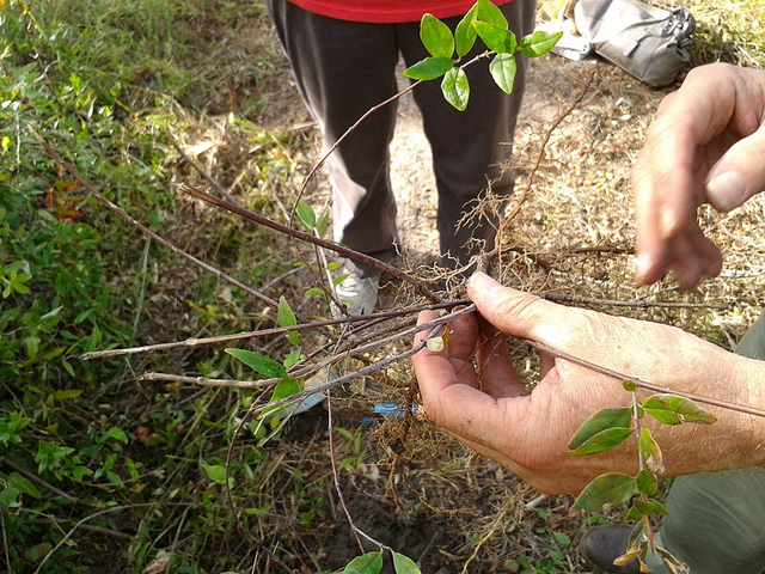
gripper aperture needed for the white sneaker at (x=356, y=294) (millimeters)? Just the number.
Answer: 100
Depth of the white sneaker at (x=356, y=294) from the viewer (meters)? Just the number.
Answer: 1.460
